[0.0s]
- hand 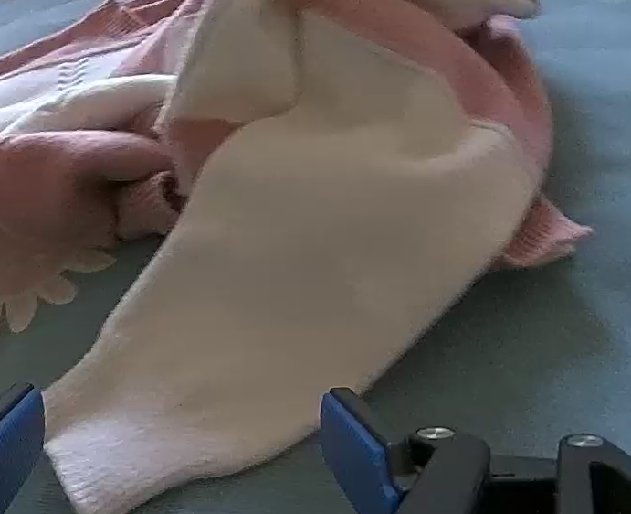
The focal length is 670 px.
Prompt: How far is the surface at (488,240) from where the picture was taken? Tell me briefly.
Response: Close to 229 mm.

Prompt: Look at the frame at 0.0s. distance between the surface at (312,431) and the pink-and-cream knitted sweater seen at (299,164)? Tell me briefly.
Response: Roughly 95 mm in a straight line.

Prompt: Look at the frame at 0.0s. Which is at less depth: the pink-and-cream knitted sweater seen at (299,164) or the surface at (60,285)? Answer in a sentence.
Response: The pink-and-cream knitted sweater seen at (299,164) is nearer.

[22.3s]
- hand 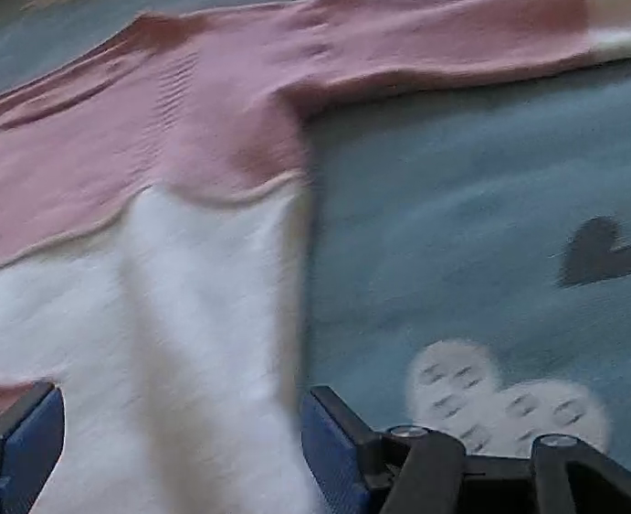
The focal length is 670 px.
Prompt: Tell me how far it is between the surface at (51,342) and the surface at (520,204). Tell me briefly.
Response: About 233 mm.

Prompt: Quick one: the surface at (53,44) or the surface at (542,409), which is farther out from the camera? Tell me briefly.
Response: The surface at (53,44), by depth.

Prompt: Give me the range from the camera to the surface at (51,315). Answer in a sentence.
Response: The depth is 329 mm.

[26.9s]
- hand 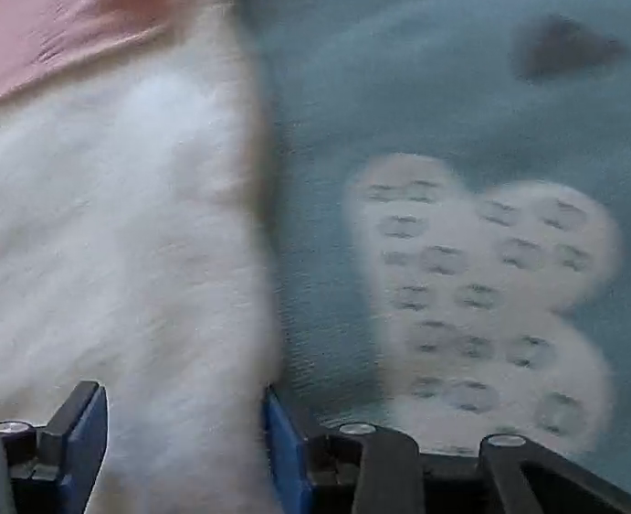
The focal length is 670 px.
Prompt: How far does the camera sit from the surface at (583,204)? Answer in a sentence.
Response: Its depth is about 176 mm.

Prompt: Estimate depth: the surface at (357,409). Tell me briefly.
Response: Roughly 159 mm.

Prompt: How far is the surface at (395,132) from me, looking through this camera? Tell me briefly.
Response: 216 mm from the camera.

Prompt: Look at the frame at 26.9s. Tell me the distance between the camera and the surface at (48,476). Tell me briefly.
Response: Maybe 91 mm.

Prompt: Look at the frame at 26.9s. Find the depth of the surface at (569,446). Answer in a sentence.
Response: The depth is 138 mm.

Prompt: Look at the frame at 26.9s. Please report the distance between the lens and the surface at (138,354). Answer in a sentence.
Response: I'd say 178 mm.

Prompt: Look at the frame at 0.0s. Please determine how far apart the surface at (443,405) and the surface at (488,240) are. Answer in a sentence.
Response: They're about 57 mm apart.

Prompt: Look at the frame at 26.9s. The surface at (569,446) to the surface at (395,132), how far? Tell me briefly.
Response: 117 mm

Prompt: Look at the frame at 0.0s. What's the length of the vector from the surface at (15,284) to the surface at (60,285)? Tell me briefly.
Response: Around 28 mm.

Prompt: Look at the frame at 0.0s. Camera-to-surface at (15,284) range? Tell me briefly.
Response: Around 314 mm.

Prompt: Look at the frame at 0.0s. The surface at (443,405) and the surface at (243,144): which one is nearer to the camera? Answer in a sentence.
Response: That would be the surface at (443,405).

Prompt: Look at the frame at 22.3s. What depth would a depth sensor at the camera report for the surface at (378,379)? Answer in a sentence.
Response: I'd estimate 260 mm.

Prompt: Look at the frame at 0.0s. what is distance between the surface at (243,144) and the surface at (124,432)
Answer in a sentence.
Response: They're about 117 mm apart.

